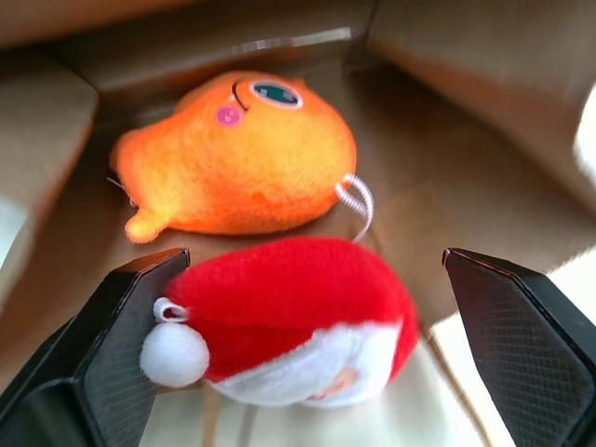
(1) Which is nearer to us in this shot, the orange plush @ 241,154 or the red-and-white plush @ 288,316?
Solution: red-and-white plush
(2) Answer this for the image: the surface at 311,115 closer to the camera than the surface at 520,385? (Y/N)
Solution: N
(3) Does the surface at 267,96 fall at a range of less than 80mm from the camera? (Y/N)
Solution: N
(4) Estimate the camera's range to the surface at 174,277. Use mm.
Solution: 87
